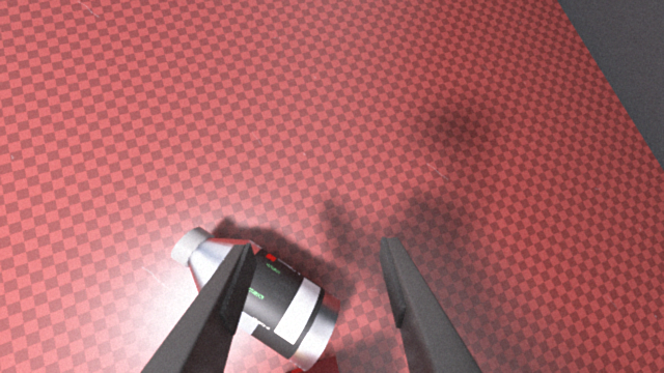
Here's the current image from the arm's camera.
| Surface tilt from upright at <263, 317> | 78° |
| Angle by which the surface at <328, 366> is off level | 90° |
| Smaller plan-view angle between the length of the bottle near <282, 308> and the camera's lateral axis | 33° |
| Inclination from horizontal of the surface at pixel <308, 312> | 28° |
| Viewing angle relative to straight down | 13° |
